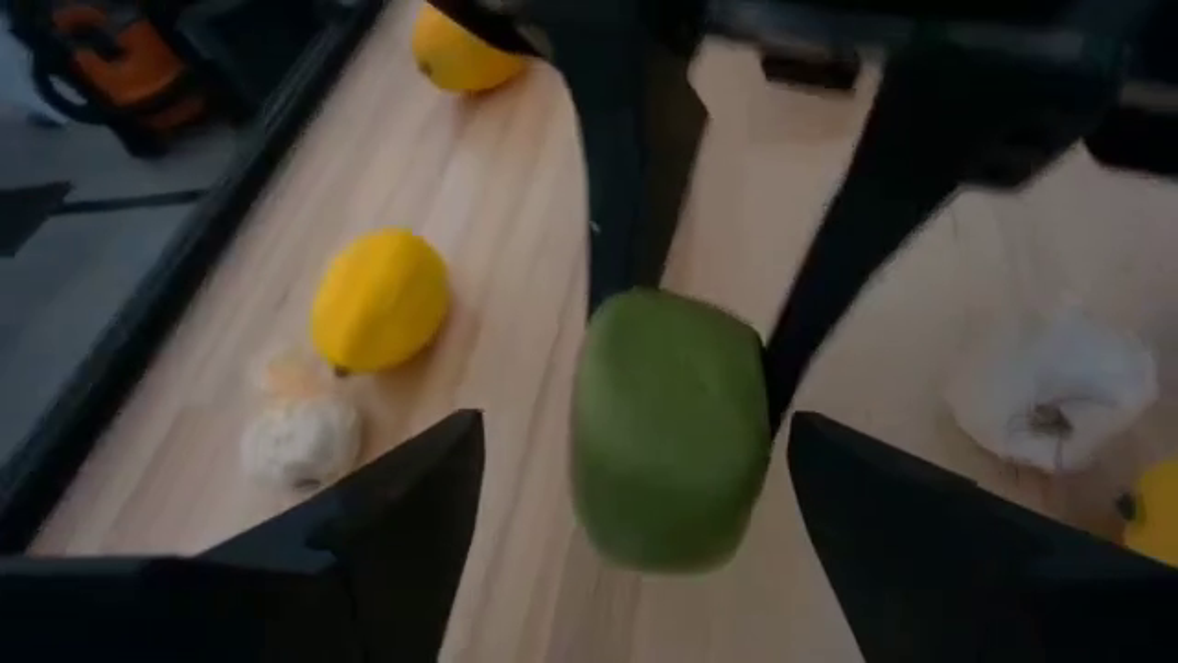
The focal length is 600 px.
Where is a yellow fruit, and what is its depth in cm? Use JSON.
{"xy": [381, 301], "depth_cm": 22.7}
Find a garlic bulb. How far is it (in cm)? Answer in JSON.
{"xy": [1053, 385], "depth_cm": 14.4}
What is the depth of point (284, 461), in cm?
20.7
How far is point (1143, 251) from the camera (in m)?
0.193
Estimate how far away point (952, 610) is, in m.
0.066
